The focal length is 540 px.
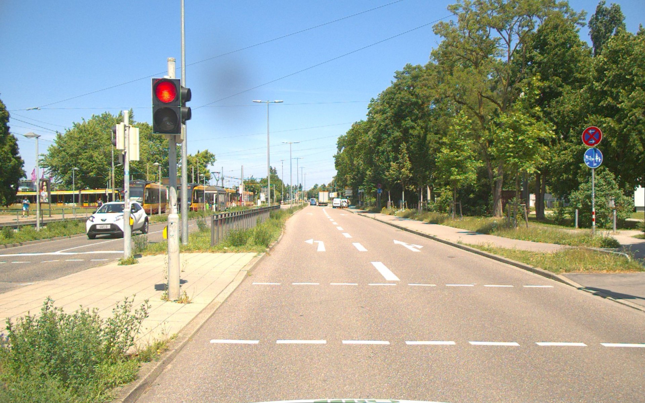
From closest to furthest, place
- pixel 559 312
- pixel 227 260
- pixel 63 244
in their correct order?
pixel 559 312 → pixel 227 260 → pixel 63 244

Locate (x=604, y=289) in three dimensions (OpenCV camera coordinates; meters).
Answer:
(4.72, 1.49, 9.27)

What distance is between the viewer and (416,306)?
303 inches

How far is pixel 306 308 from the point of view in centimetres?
757

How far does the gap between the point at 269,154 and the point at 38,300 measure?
34389mm

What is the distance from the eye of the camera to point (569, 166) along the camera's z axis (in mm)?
31193

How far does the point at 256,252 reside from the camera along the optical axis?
1452 centimetres

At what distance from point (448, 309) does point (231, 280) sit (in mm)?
4061

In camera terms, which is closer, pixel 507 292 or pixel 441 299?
pixel 441 299

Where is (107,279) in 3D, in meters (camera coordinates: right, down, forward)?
(-3.94, 1.38, 9.71)

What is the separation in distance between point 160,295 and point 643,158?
27374 millimetres

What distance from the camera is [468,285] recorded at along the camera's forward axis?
9791 millimetres

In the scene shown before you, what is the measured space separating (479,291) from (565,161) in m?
25.3

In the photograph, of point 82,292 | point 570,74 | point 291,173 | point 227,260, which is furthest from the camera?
point 291,173

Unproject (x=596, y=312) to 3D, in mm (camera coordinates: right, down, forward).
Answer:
(3725, 1513, 7517)

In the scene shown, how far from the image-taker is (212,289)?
880cm

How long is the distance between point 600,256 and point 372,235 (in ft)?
41.1

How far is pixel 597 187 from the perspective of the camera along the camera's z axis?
2653cm

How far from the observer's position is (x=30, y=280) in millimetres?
10861

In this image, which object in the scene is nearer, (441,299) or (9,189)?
(441,299)

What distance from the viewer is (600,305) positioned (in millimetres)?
8071

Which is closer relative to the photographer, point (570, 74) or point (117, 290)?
point (117, 290)

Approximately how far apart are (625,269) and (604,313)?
13.1 feet
